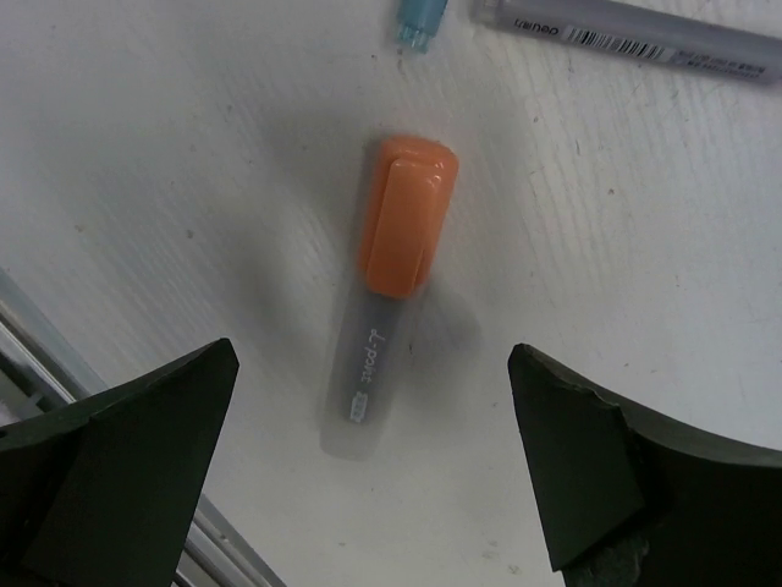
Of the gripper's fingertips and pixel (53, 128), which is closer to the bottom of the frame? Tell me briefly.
The gripper's fingertips are closer to the bottom edge than pixel (53, 128).
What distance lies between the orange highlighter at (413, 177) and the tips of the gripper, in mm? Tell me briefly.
55 millimetres.
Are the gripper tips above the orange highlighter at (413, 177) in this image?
No.
